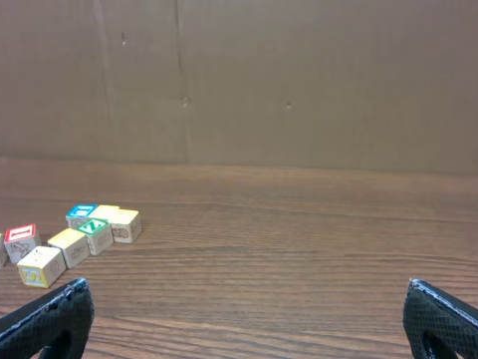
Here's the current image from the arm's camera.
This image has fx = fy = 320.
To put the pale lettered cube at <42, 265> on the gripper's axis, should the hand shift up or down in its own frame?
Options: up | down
down
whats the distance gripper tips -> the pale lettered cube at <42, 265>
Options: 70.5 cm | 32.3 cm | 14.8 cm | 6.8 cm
32.3 cm
